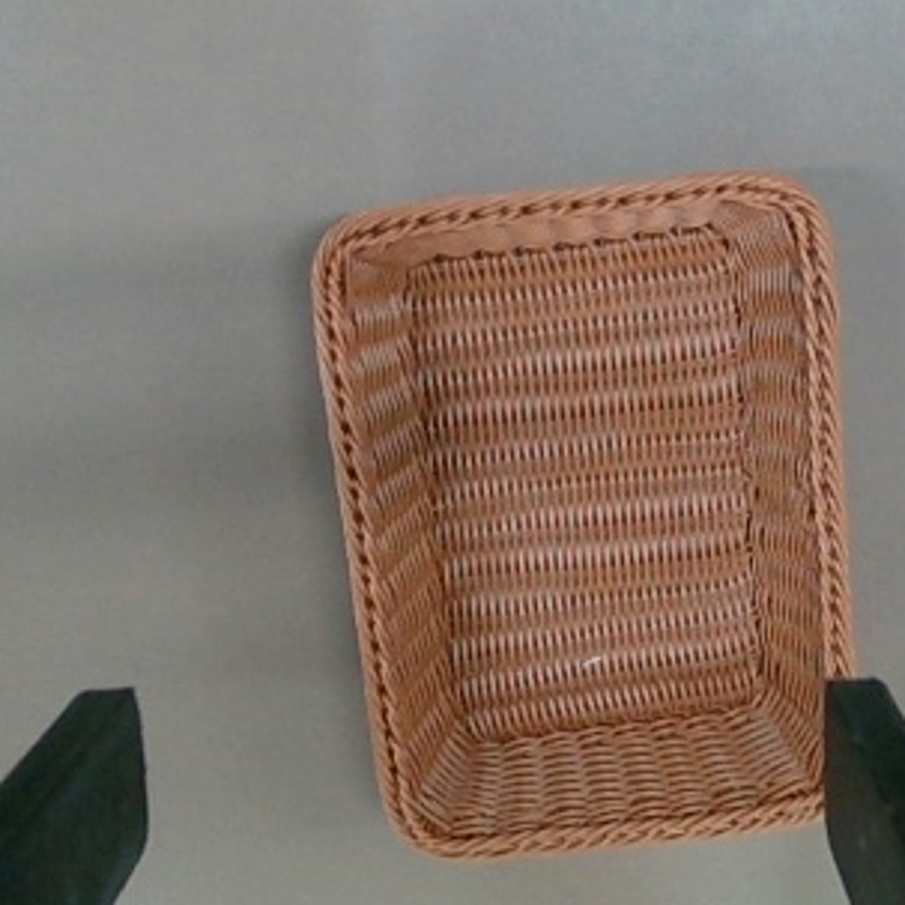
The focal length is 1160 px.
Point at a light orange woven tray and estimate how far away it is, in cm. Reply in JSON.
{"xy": [577, 383], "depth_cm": 60.5}
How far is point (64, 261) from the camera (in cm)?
59.8
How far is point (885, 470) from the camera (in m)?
0.617
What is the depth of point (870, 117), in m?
0.586
